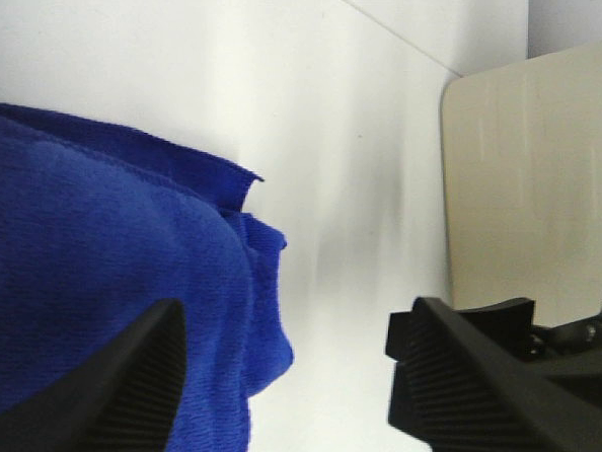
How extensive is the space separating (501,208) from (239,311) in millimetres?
287

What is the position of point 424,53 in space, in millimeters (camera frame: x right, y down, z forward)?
(105, -147, 422)

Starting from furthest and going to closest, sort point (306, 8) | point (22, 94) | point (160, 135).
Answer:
point (306, 8) > point (160, 135) > point (22, 94)

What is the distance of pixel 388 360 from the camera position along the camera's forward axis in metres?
0.386

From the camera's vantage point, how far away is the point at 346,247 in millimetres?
341

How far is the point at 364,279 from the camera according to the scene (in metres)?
0.359

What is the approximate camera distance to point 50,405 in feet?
0.247

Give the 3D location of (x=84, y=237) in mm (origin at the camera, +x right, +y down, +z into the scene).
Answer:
(-61, 3, 142)

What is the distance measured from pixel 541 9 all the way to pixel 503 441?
72.2cm

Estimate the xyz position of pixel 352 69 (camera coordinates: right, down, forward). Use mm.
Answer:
(35, -108, 340)

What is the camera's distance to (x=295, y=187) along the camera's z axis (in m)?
0.299

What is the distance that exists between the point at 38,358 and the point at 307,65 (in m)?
0.228

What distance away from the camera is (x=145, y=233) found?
0.159 m

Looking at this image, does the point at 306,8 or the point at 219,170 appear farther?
the point at 306,8

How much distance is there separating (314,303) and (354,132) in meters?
0.120

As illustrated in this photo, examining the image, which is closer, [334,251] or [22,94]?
[22,94]

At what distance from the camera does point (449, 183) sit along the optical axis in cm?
44.3

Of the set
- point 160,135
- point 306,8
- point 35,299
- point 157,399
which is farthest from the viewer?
point 306,8

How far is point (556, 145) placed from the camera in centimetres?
37.9

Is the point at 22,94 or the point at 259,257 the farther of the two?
the point at 259,257

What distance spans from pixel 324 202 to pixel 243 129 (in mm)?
81

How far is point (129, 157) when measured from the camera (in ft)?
0.693

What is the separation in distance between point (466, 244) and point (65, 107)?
34.5 centimetres
